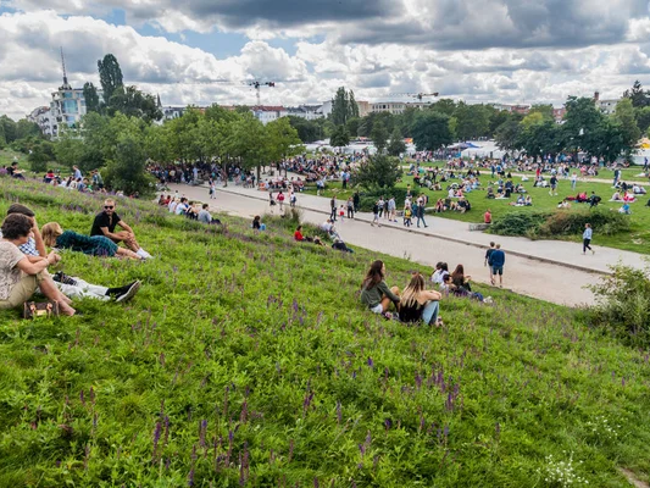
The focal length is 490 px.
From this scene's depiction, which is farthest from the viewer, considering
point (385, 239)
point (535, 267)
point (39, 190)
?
point (385, 239)

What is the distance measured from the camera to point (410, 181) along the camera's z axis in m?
49.9

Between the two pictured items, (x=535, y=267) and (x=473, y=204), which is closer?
(x=535, y=267)

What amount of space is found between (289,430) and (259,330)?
1848mm

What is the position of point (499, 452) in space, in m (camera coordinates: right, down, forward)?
(1.58, 1.89, 4.37)

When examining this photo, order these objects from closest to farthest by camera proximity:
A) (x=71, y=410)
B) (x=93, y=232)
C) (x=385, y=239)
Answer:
(x=71, y=410)
(x=93, y=232)
(x=385, y=239)

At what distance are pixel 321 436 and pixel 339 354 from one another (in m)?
1.47

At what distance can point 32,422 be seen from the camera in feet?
11.4

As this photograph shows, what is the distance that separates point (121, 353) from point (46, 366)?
24.5 inches

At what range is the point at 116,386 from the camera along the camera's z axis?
13.4ft

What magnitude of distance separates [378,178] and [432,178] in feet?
47.4

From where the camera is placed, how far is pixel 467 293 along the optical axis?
12.0m

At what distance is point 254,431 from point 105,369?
149cm

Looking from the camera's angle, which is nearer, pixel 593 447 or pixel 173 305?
pixel 593 447

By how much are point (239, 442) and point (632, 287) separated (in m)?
9.70

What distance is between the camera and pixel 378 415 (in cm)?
444

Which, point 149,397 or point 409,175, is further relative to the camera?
point 409,175

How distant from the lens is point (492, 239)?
77.8ft

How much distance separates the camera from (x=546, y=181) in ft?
149

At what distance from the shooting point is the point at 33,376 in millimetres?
3996

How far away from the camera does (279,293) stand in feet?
24.2

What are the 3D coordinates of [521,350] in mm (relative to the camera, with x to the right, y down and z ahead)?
(2852, 1550, 6977)

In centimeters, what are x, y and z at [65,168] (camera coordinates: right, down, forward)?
(-3059, -884, 5848)
